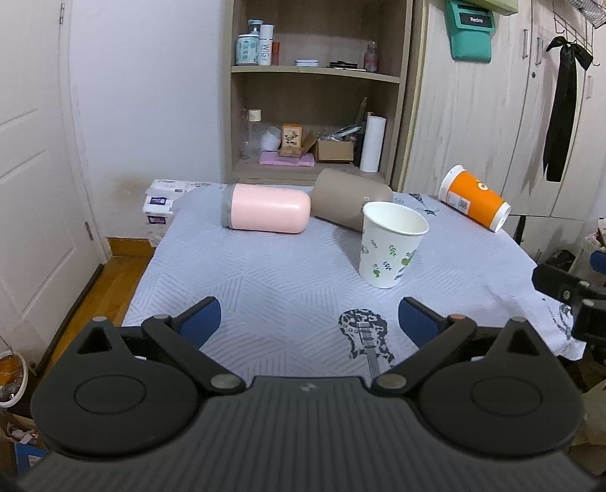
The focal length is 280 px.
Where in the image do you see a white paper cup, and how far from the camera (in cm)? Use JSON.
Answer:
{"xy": [390, 244], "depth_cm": 27.4}

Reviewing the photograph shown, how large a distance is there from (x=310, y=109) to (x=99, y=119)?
96.0 centimetres

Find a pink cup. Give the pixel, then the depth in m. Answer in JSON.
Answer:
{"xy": [267, 208], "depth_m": 0.361}

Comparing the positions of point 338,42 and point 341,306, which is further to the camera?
point 338,42

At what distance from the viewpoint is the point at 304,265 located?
33.3 cm

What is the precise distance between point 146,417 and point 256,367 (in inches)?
7.29

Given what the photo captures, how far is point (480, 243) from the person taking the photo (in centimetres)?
40.7

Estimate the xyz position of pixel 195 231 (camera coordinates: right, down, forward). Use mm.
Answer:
(-155, -5, 375)

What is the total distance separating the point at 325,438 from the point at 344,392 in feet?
0.047

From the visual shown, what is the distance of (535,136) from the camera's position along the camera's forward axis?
66.4cm

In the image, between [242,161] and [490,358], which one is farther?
[242,161]

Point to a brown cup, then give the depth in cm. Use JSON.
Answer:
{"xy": [349, 199], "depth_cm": 38.3}

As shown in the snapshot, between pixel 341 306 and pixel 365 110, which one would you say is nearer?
pixel 341 306

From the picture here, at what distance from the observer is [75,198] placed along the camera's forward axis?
1.020 meters

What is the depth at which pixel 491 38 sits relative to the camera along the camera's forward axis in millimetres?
511

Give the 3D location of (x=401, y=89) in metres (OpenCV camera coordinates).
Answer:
(0.263, -0.400, 0.673)

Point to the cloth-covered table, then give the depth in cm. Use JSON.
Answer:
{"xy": [265, 273], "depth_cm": 31.5}

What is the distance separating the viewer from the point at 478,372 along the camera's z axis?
0.182ft

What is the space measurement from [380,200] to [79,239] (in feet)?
4.636

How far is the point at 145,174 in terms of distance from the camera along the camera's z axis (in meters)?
1.127

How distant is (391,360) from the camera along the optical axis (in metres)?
0.226

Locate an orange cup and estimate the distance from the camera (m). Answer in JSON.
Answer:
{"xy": [475, 198], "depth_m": 0.448}
